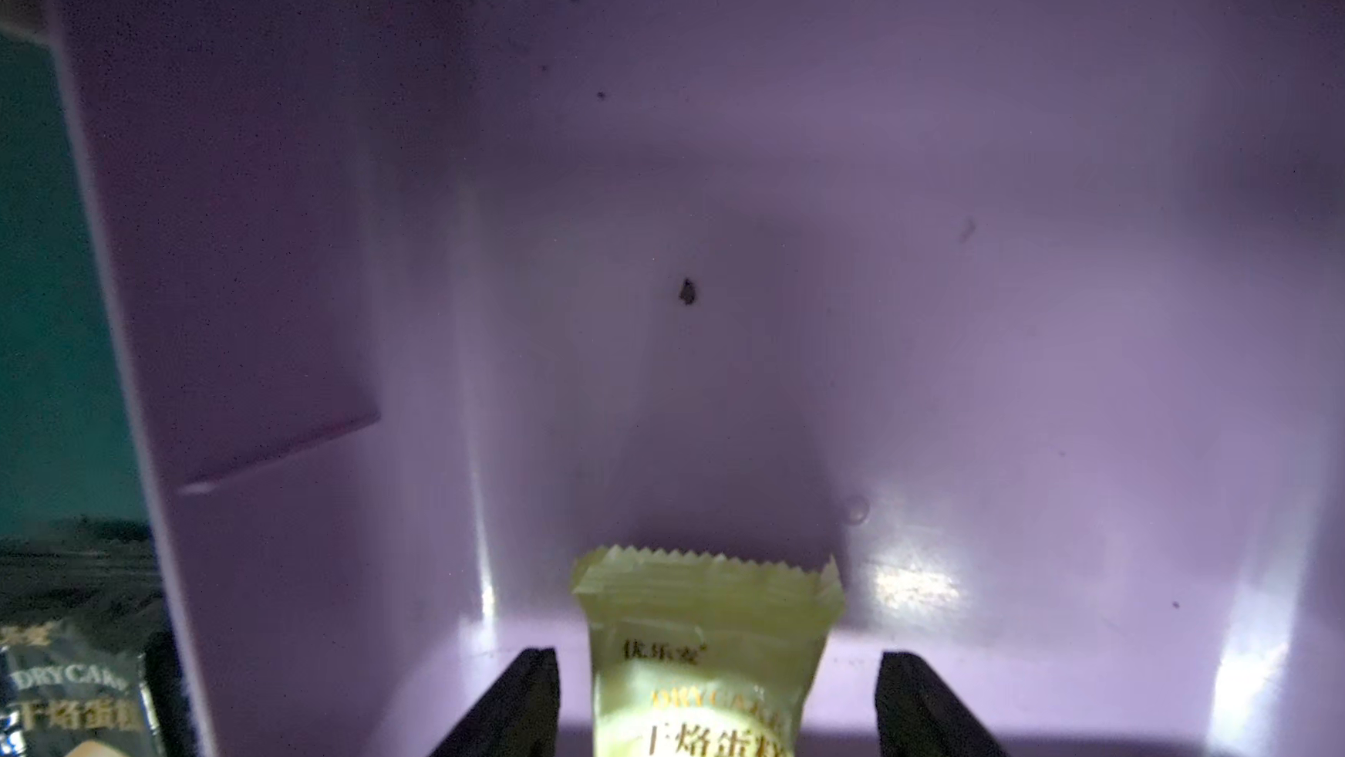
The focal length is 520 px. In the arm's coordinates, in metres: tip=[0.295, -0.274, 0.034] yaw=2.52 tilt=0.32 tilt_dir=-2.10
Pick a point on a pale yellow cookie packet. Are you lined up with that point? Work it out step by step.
Pale yellow cookie packet: at (701, 711)
Going straight down, the gripper lands at: (721, 674)
Gap right in the image ≈ -0.005 m
Gap up in the image ≈ -0.007 m
Image right, in the arm's axes = (cos(yaw), sin(yaw)) = (cos(2.52), sin(2.52)) = (-0.813, 0.582)
Image up, in the arm's axes = (-sin(yaw), cos(yaw)) = (-0.582, -0.813)
Move = gap right × image right + gap up × image up = -0.005 × (-0.813, 0.582) + (-0.007) × (-0.582, -0.813) = (0.008, 0.003) m
Target = tip + move = (0.295, -0.274) + (0.008, 0.003) = (0.303, -0.271) m
Distance to move = √(0.008² + 0.003²) = 0.009 m
Lined up (within 0.02 m)? 0.009 < 0.02, so yes
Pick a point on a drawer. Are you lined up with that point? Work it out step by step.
Drawer: at (1028, 341)
Going straight down, the gripper lands at: (721, 674)
Gap right in the image ≈ 0.060 m
Gap up in the image ≈ 0.058 m
Image right, in the arm's axes = (cos(yaw), sin(yaw)) = (cos(2.52), sin(2.52)) = (-0.813, 0.582)
Image up, in the arm's axes = (-sin(yaw), cos(yaw)) = (-0.582, -0.813)
Move = gap right × image right + gap up × image up = 0.060 × (-0.813, 0.582) + 0.058 × (-0.582, -0.813) = (-0.083, -0.012) m
Target = tip + move = (0.295, -0.274) + (-0.083, -0.012) = (0.212, -0.286) m
Distance to move = √((-0.083)² + (-0.012)²) = 0.084 m
Lined up (within 0.02 m)? 0.084 ≥ 0.02, so no
